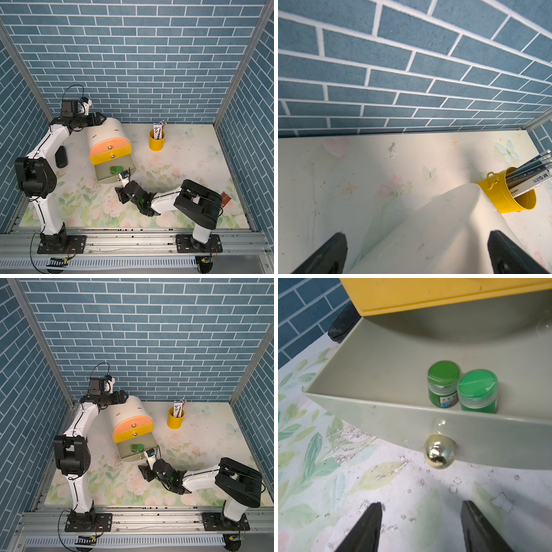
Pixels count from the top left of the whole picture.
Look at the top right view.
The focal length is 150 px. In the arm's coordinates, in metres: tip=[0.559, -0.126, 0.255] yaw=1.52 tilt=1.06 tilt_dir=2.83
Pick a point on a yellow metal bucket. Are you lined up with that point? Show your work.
Yellow metal bucket: at (510, 199)
Spot straight below the gripper: (365, 240)
Offset right in the image ≈ 0.280 m
Offset up in the image ≈ 0.071 m
Image right, in the arm's axes = (cos(yaw), sin(yaw)) = (cos(1.52), sin(1.52)) = (0.051, 0.999)
Image up, in the arm's axes = (-sin(yaw), cos(yaw)) = (-0.999, 0.051)
Move = offset right × image right + offset up × image up = 0.280 × (0.051, 0.999) + 0.071 × (-0.999, 0.051) = (-0.057, 0.283) m
Target = tip + move = (0.559, -0.126) + (-0.057, 0.283) = (0.502, 0.157) m
Distance to move = √((-0.057)² + 0.283²) = 0.289 m
Lined up (within 0.02 m)? 0.289 ≥ 0.02, so no
